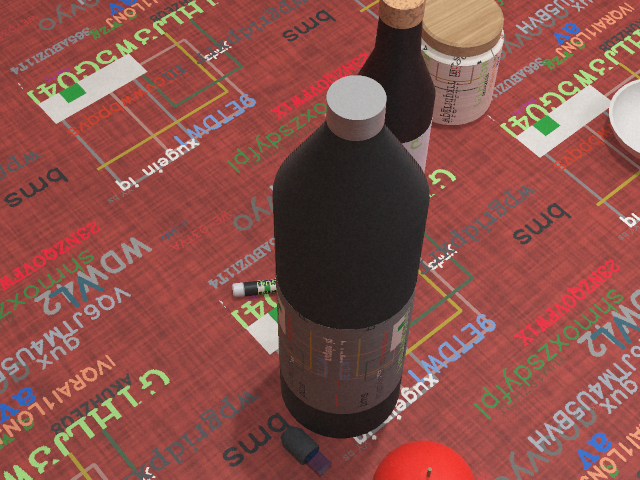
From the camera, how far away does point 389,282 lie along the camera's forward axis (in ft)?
2.015

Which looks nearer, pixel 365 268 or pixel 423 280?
pixel 365 268

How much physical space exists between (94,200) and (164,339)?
147 millimetres

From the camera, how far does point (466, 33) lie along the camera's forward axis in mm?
866

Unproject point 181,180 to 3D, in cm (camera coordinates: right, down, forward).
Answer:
(-11.5, -5.0, 90.3)

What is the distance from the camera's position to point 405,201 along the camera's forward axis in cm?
58.1

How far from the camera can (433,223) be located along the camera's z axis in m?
0.881

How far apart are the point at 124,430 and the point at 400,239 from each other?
0.296 m

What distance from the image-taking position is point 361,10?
1.020m

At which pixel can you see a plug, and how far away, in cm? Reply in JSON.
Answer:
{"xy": [305, 450], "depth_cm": 75.3}

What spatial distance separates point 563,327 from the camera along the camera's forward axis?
0.827 m

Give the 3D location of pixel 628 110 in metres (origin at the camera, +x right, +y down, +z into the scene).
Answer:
(0.267, -0.112, 0.941)

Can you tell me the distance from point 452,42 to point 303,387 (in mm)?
310

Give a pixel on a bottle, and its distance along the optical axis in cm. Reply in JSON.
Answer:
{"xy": [347, 264], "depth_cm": 58.8}

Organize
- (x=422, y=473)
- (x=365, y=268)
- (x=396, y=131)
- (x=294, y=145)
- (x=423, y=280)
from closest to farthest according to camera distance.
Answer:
(x=365, y=268), (x=422, y=473), (x=396, y=131), (x=423, y=280), (x=294, y=145)

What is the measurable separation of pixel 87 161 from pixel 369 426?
33.7 cm

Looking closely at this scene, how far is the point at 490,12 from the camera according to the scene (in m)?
0.880

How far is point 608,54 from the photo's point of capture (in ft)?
3.251

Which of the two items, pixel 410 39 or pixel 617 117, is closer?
pixel 410 39
